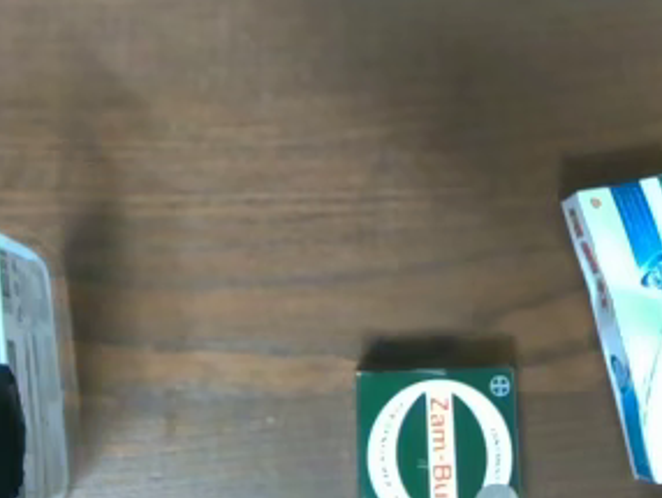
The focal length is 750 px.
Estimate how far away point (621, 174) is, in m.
0.352
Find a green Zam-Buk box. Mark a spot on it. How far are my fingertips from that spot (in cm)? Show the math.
Where the fingertips would meet: pixel (389, 432), depth ~ 9.5 cm
Green Zam-Buk box: pixel (436, 415), depth ~ 29.0 cm
Ahead = object depth - fingertip depth = 29.0 - 9.5 = 19.5 cm
Right of the fingertips ~ 1.8 cm
Down from the fingertips ~ 6.5 cm
Distance = sqrt(ahead**2 + right**2 + down**2) = sqrt(19.5**2 + 1.8**2 + 6.5**2) = 20.6 cm
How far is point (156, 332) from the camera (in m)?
0.314
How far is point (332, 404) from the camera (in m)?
0.313
